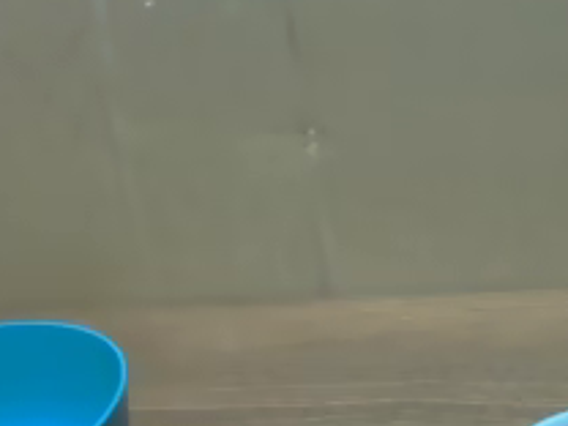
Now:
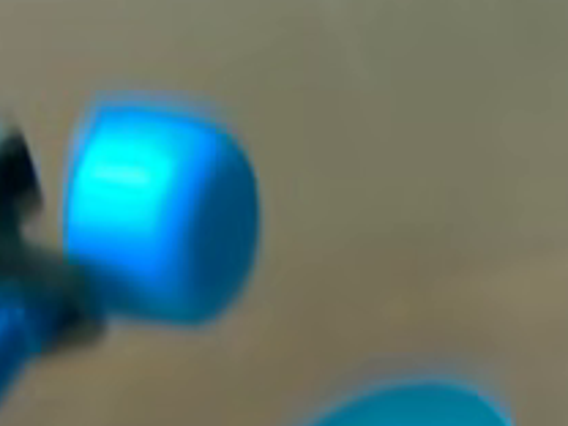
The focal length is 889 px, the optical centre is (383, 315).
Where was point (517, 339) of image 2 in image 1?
[201, 368]
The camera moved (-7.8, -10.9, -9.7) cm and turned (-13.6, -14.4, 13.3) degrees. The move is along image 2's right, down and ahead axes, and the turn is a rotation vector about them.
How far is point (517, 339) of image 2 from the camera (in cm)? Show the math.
Match in image 1: (201, 368)
Lens distortion: small
With the camera's turn undone = (201, 368) rotated by (13.6, 14.4, -13.3) degrees = (418, 172)
Parallax in y = 172 - 339 = -167 px
Pixels from centre = 172 - 315 = -143 px
Depth = (focal length * move down - pixels from centre * move ahead) / parallax = (889 * (-10.9) - (-143) * (-9.7)) / (-167) = (-9690.1 - 1387.1) / (-167) = -11077.2 / (-167) = 66.3 cm
